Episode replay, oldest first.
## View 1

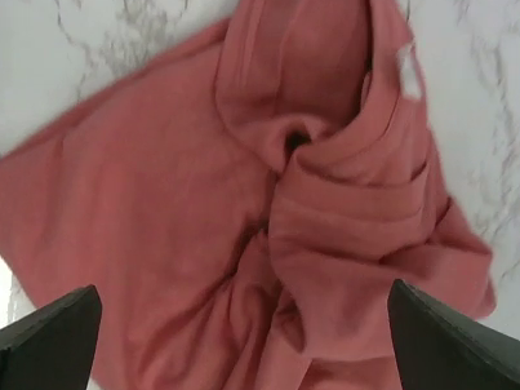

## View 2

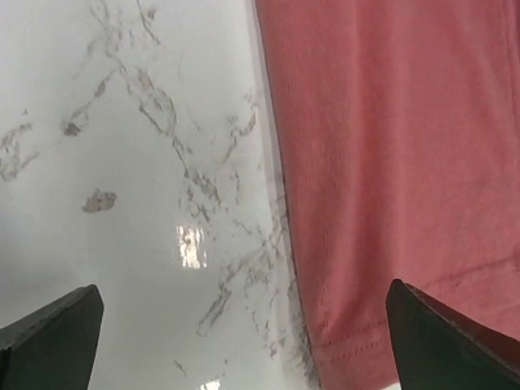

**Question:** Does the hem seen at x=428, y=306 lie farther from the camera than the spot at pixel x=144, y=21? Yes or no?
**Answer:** no

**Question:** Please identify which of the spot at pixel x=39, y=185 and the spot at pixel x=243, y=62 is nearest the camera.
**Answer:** the spot at pixel x=39, y=185

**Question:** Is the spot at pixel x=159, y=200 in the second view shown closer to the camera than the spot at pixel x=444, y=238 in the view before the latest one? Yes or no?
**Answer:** yes

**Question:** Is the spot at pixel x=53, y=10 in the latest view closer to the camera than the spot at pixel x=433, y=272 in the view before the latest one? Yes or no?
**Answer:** yes

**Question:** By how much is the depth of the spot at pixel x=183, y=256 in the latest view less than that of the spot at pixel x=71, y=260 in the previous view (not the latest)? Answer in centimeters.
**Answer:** 9.9 cm

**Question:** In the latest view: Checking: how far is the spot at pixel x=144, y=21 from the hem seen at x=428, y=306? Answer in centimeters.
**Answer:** 12.7 cm

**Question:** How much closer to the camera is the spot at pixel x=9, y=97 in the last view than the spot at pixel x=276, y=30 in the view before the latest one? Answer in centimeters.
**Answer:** 13.2 cm

